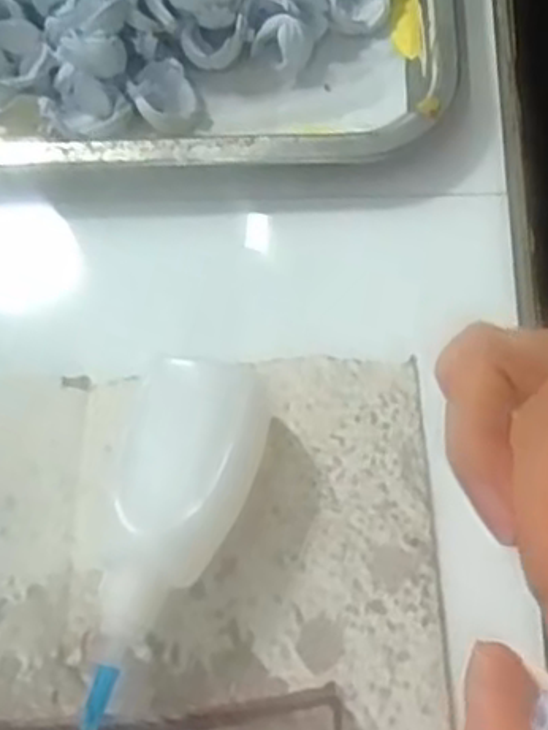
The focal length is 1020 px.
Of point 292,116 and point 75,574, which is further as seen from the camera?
point 292,116

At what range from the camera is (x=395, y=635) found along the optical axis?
0.312 m

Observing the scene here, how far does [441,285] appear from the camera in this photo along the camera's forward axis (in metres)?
0.398

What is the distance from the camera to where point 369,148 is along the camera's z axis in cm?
37.5

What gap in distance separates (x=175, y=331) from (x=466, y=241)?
0.391 ft

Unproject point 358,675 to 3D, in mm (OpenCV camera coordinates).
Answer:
(25, 86, 310)

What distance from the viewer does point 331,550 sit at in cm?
32.6

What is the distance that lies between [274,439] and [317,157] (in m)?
0.107

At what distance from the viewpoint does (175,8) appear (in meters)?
0.401

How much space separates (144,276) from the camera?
40.2cm

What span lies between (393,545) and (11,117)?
220 mm

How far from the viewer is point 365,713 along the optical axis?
305 millimetres

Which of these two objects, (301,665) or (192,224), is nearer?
(301,665)

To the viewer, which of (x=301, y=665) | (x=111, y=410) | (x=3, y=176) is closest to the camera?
(x=301, y=665)

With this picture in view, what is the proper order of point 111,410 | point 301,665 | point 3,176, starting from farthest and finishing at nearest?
point 3,176 → point 111,410 → point 301,665

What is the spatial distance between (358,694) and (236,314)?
15.5cm

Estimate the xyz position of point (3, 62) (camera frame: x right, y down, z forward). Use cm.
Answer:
(-10.8, -12.0, 40.3)

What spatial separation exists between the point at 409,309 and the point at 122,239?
115 millimetres

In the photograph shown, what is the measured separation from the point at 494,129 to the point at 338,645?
19.3 centimetres

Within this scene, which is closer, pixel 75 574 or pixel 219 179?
pixel 75 574

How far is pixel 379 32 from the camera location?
41.1cm

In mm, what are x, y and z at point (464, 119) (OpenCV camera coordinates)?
(72, -93, 377)

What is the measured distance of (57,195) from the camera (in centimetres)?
39.2
